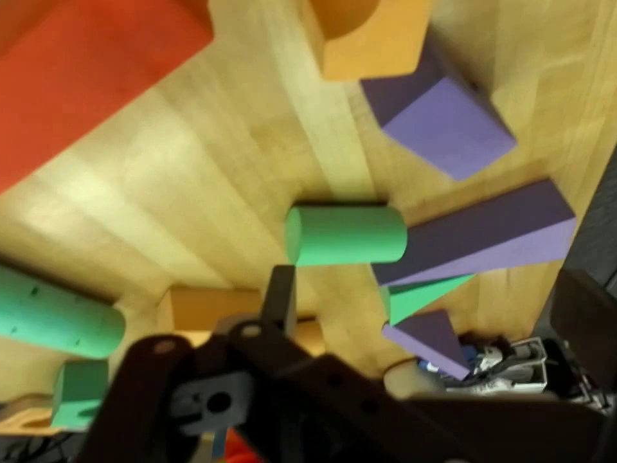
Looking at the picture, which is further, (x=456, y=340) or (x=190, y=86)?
(x=456, y=340)

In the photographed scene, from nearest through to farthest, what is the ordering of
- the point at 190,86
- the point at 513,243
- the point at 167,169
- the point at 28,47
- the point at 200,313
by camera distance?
the point at 28,47 < the point at 190,86 < the point at 167,169 < the point at 513,243 < the point at 200,313

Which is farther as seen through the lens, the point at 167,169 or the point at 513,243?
the point at 513,243

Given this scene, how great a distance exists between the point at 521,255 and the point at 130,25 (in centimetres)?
30.9

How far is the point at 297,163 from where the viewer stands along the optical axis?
0.887 ft

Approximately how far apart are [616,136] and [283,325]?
30.5 centimetres

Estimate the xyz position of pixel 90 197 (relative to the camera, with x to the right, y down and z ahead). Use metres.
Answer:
(-0.116, -0.018, 0.261)

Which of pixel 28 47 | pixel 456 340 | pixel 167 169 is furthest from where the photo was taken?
pixel 456 340

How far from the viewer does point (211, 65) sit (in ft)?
0.678

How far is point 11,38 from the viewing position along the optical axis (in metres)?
0.148

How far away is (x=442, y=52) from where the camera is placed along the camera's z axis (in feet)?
0.714

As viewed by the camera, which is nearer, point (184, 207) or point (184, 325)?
point (184, 207)

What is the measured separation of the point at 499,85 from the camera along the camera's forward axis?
9.81 inches

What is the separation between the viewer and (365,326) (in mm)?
547

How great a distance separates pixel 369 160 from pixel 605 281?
457.2 centimetres

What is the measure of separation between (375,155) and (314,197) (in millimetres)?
48

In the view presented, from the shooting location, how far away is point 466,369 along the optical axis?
0.511 meters

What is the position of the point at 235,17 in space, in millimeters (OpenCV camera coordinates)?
(-29, -85, 190)

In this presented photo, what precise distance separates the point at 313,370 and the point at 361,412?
0.56 inches

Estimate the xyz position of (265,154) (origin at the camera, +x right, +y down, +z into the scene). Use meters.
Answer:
(-0.023, -0.042, 0.259)

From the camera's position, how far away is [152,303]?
38.2cm

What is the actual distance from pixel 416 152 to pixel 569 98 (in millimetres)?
120

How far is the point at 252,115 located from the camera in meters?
0.235
